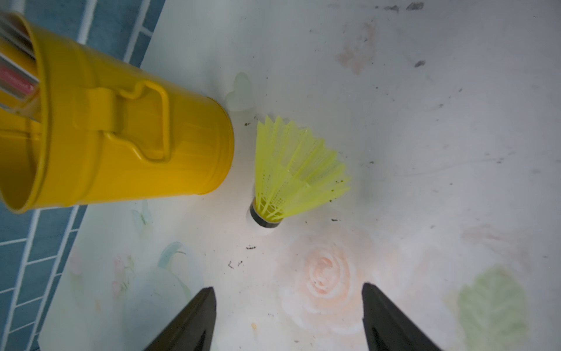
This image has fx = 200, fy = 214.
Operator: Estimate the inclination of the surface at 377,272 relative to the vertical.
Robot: approximately 90°
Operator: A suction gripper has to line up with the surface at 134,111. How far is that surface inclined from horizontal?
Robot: approximately 85°
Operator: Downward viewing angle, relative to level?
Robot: approximately 63°
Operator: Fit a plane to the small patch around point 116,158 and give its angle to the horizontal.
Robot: approximately 83°
